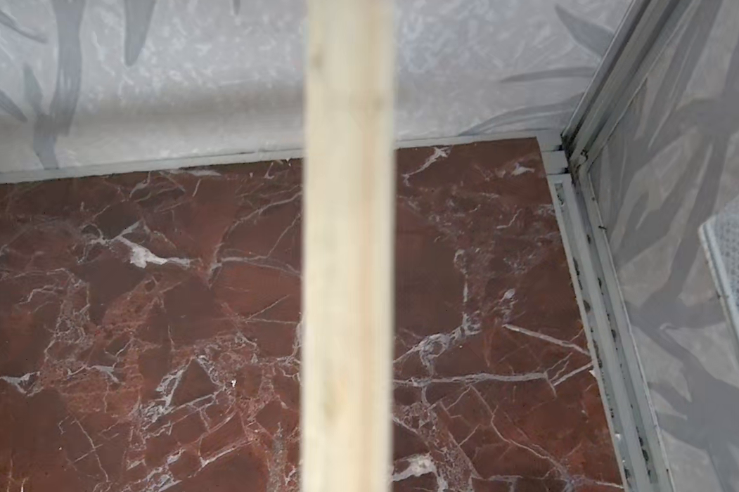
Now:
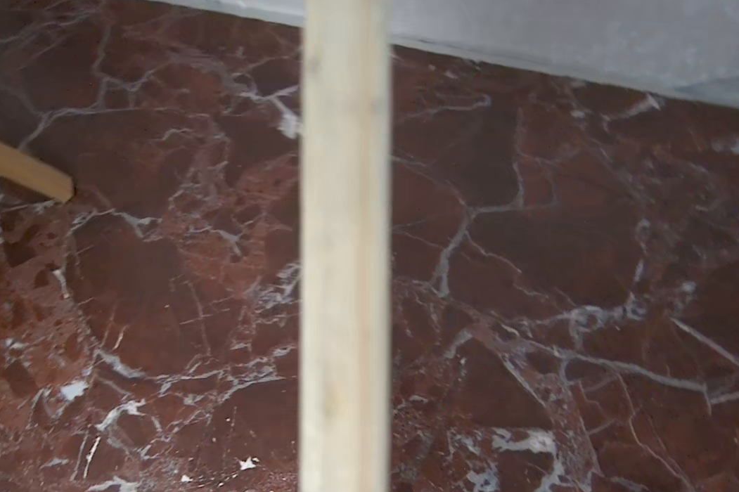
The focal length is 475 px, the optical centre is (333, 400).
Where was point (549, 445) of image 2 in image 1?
[429, 465]
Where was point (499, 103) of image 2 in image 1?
hidden
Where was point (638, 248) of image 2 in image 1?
[460, 274]
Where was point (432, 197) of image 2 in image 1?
[277, 282]
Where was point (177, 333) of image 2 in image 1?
[74, 471]
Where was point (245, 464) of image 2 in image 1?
out of view
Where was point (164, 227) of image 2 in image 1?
[43, 378]
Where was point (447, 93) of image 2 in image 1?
[270, 192]
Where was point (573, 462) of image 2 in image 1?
[453, 474]
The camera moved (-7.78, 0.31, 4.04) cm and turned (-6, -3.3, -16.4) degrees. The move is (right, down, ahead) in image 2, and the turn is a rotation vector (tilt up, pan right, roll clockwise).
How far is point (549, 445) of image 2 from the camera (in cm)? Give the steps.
Match in image 1: (429, 465)
Lens distortion: small
With the camera's turn undone = (429, 465) rotated by (6, 3.3, 16.4) degrees = (441, 444)
Parallax in x = 441 - 549 = -108 px
Pixels from centre = 441 - 333 = 108 px
Depth = (focal length * move right - pixels from centre * move ahead) / parallax = (475 * (-7.78) - 108 * 4.04) / (-108) = (-3695.5 - 436.32) / (-108) = -4131.82 / (-108) = 38.3 cm
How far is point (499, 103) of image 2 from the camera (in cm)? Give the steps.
Match in image 1: hidden, so can't triangulate
Depth ≈ 44.4 cm
